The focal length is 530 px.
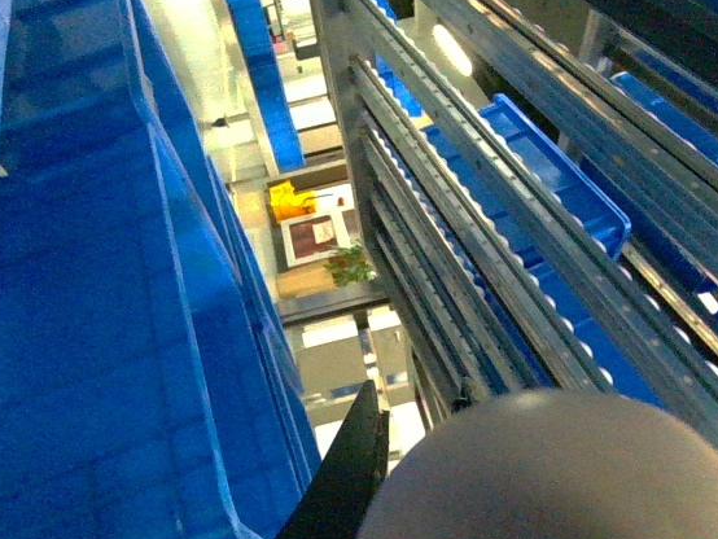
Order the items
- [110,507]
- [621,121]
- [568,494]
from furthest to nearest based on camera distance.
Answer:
[621,121] → [110,507] → [568,494]

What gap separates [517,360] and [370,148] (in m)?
0.525

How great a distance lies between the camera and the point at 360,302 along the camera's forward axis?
1.333 meters

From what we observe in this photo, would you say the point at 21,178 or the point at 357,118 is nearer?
the point at 21,178

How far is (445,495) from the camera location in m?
0.075

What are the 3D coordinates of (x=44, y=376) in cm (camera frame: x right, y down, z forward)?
(-22.7, 7.8, 37.8)

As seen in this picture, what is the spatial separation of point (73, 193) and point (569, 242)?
0.451 m

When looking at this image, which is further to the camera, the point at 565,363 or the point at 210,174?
the point at 210,174

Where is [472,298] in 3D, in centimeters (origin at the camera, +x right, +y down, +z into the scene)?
(18.4, 4.8, 85.0)

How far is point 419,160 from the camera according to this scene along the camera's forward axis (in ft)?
2.619

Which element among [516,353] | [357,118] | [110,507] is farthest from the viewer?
[357,118]

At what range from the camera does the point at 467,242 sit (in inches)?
27.72

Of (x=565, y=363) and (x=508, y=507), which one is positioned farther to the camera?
(x=565, y=363)

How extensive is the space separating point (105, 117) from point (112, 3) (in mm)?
240

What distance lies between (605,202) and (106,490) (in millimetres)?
883

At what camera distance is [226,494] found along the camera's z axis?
13.00 inches

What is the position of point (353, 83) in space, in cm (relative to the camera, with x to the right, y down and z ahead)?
(-1.1, -35.6, 100.8)

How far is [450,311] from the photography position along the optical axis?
98.4 centimetres

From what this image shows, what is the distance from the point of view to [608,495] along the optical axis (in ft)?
0.228

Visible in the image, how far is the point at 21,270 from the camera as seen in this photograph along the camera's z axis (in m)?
0.441

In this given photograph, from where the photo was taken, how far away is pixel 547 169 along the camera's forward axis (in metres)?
1.033

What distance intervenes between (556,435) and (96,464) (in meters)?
0.343
